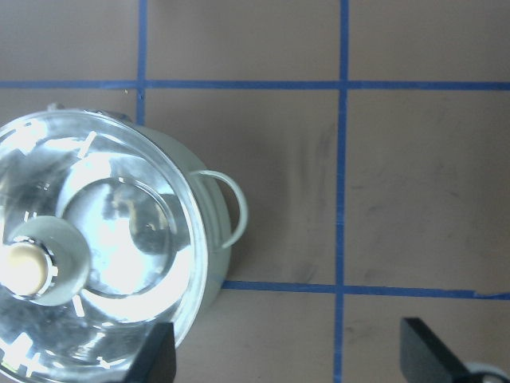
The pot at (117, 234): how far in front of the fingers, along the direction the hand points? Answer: about 22.7 cm
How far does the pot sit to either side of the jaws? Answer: left: 15.9 cm
